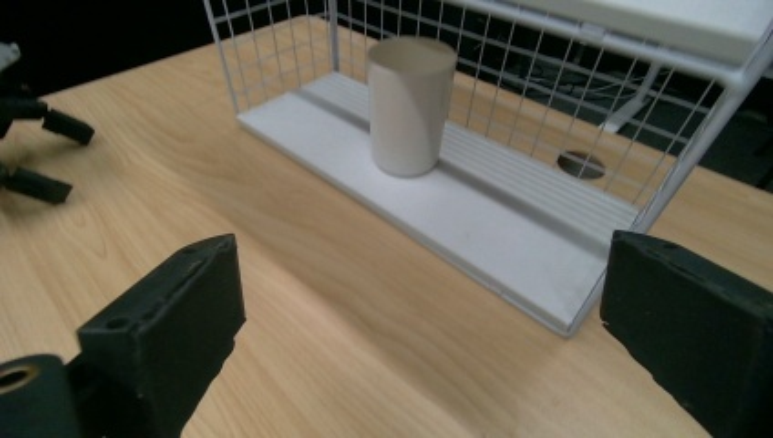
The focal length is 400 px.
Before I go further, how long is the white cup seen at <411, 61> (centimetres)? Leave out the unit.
11.9
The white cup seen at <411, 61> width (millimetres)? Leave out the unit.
66
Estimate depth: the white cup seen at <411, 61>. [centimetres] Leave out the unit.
34.5
